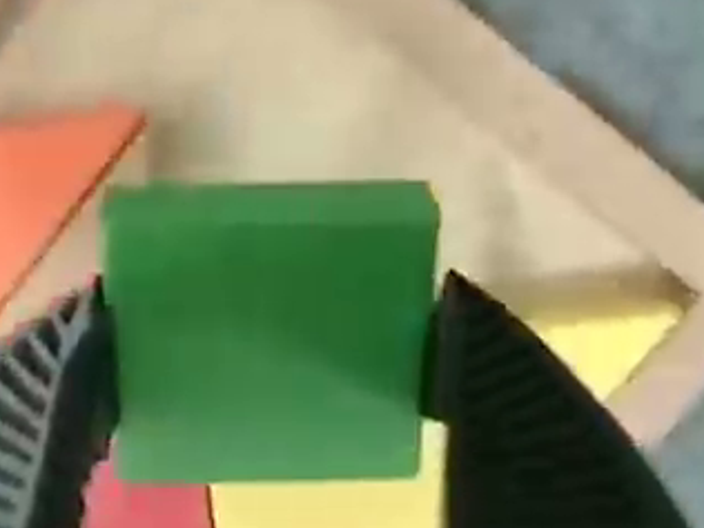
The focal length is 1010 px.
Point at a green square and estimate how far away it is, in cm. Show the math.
Pixel: (268, 304)
Opposite edges: (116, 334), (423, 331)
Size in the image = sqrt((423 - 116)**2 + (334 - 331)**2) = 307 px
Physical size ~ 3.4 cm
Depth = focal length * physical size / size in the image = 1010 * 3.4 / 307 = 11.2 cm
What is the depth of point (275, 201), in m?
0.111
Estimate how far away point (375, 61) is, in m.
0.124
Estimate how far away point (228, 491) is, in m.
0.141
